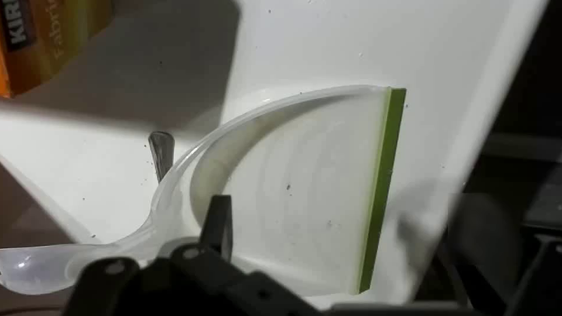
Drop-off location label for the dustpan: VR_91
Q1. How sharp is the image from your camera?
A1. The image is somewhat soft and grainy, with little fine detail.

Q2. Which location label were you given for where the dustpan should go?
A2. The dustpan should go to the location labelled VR_91.

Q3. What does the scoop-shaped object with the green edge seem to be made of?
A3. Translucent plastic

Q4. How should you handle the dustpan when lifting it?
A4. Grip it firmly by its handle and keep it level so that any debris in it doesn't spill.

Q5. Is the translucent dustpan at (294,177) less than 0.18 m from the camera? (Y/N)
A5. N

